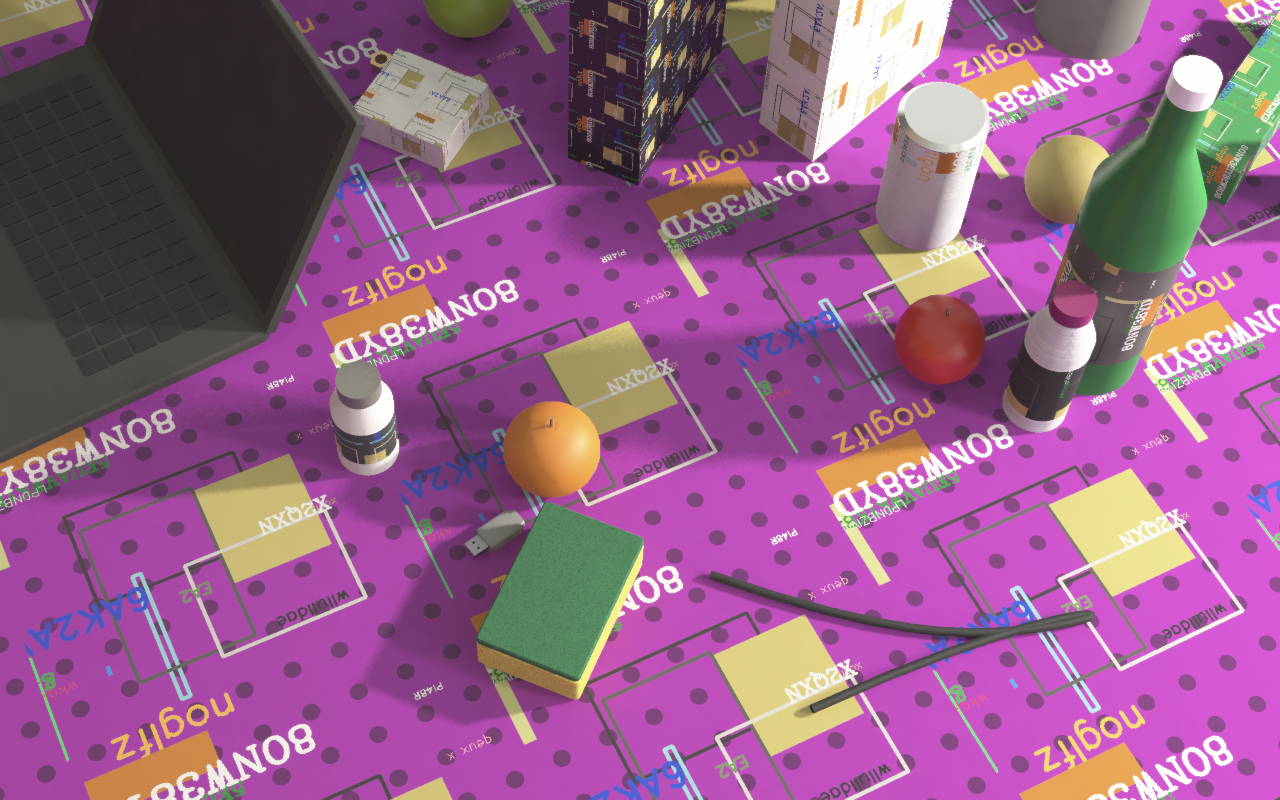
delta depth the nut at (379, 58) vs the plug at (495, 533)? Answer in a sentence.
The offset in depth of the nut at (379, 58) relative to the plug at (495, 533) is 0.23 meters.
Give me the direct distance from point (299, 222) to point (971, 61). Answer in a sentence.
In the real scene, point (299, 222) and point (971, 61) are separated by 0.58 meters, point to point.
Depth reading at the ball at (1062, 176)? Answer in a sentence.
The camera sees the ball at (1062, 176) at a depth of 1.45 meters.
